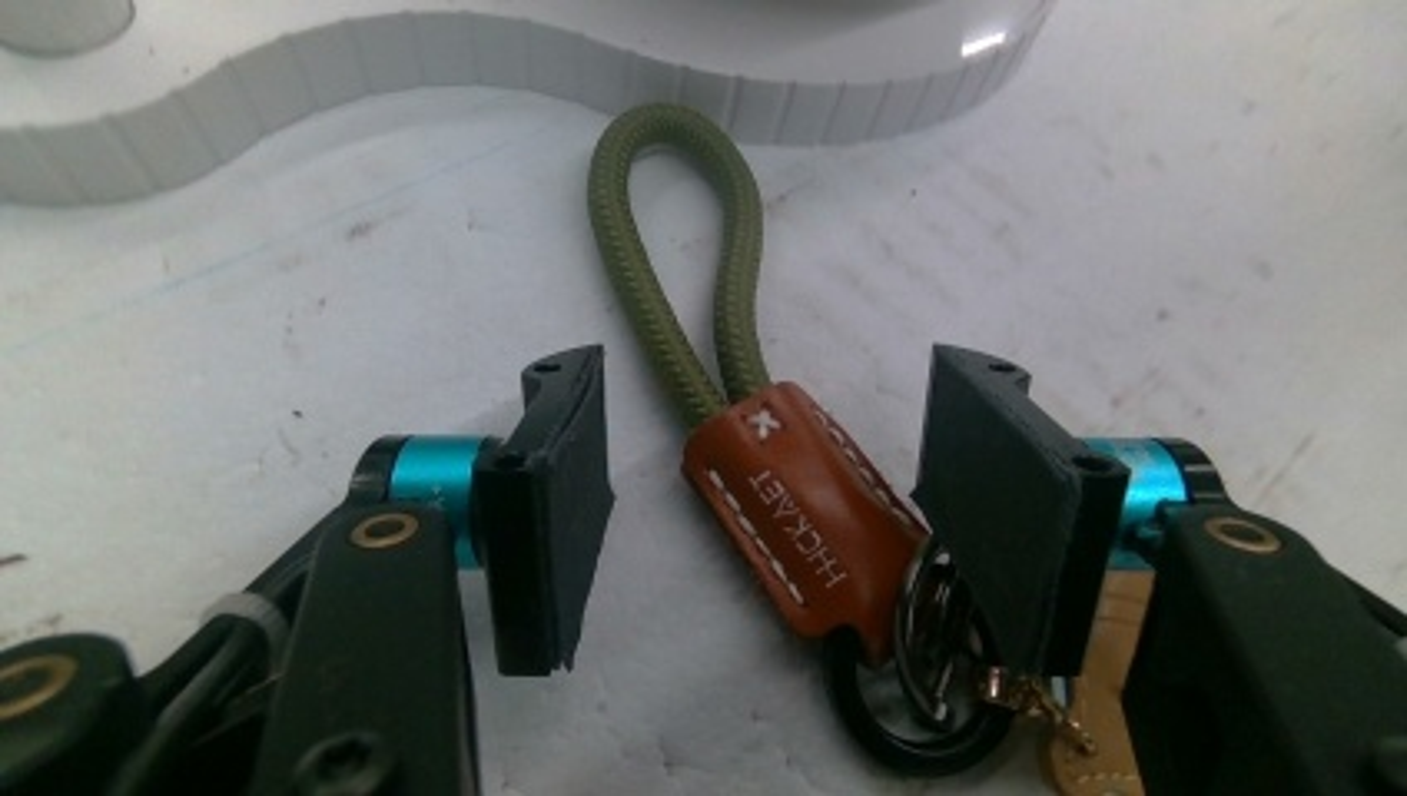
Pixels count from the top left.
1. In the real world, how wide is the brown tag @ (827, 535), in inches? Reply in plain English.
The estimated width of the brown tag @ (827, 535) is 1in.
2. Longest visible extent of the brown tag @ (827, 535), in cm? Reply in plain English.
At its longest, the brown tag @ (827, 535) measures roughly 4cm.
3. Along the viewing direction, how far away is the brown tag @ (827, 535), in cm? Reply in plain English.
The brown tag @ (827, 535) sits 10cm from the camera.
